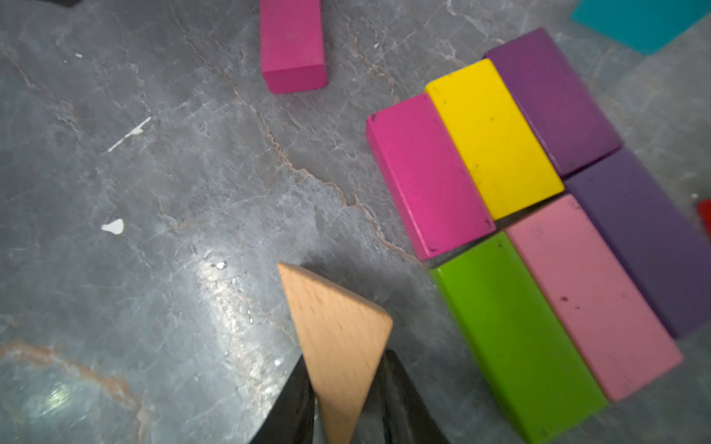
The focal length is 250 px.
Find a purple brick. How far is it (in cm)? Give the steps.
Location: (576, 134)
Edge pixels: (515, 39), (593, 162)
Size in pixels = √((593 − 515)² + (162 − 39)²) = 146 px
Physical size ≈ 5.8 cm
Depth = focal length × physical size ÷ size in pixels = 250 × 5.8 ÷ 146 = 9.9 cm
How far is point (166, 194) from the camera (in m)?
0.118
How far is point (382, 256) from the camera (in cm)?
10.7
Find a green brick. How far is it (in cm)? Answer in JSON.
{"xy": [534, 369], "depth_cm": 8.3}
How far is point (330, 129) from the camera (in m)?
0.120
